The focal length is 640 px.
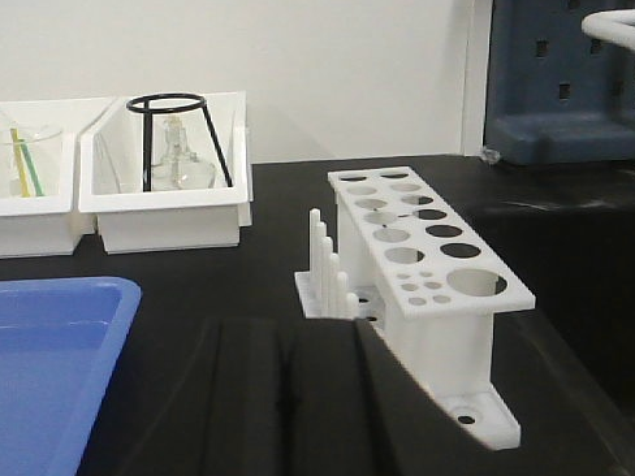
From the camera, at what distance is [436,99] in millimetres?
863

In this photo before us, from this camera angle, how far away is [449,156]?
88.0cm

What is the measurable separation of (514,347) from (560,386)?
4.6cm

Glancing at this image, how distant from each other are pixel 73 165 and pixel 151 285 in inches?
5.50

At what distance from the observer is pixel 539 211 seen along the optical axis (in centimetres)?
70.5

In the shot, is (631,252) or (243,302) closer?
(243,302)

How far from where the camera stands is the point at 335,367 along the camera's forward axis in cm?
9.8

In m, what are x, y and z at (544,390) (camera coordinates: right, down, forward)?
(0.142, 0.095, 0.420)

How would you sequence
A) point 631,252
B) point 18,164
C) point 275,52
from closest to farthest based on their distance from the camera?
point 18,164
point 631,252
point 275,52

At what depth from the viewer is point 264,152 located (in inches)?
34.42

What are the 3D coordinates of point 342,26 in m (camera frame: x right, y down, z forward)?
(0.033, -0.272, 0.813)

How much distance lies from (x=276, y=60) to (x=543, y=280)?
42.1cm

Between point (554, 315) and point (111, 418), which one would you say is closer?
point (111, 418)

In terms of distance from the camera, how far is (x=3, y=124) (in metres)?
0.751

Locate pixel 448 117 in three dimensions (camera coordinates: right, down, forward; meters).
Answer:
(0.178, -0.164, 0.875)

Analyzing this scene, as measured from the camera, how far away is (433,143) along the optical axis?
0.889m

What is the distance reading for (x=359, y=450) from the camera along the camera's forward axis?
0.083 m

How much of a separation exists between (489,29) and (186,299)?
535 mm

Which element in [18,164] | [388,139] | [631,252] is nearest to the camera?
[18,164]

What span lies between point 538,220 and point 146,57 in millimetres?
514

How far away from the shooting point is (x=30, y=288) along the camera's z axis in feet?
1.619

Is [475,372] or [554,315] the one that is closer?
[475,372]

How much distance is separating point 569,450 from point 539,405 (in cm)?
3.8
